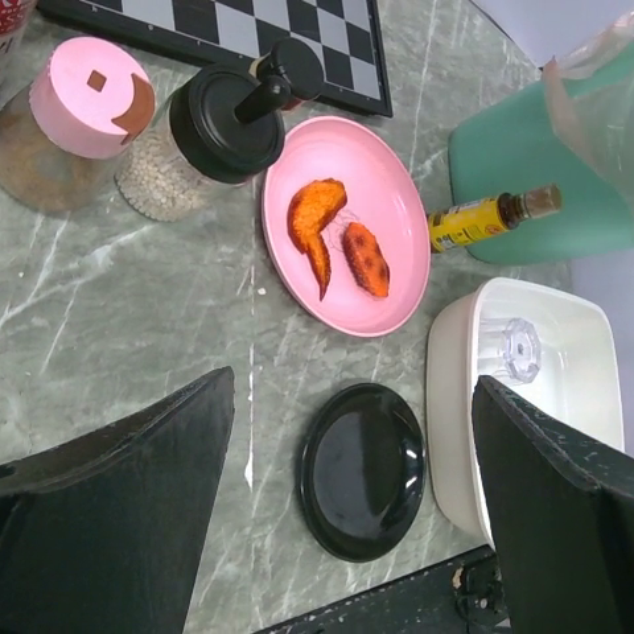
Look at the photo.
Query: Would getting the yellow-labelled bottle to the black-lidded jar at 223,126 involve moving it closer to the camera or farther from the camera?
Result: closer
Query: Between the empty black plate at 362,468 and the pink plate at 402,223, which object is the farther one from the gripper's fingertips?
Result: pink plate
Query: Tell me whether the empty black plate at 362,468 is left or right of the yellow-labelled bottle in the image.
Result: left
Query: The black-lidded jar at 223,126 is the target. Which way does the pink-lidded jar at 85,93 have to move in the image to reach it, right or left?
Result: right
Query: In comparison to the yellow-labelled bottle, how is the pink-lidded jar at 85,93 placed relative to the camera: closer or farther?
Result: closer
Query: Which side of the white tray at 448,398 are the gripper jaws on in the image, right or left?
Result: left
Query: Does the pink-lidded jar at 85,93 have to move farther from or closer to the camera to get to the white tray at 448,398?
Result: farther
